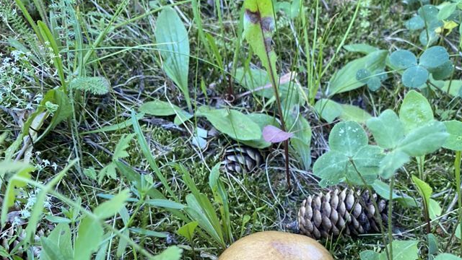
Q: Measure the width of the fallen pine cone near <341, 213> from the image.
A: 0.03 metres
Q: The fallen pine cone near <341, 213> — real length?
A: 0.06 metres
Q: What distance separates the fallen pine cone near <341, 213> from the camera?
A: 0.52 metres
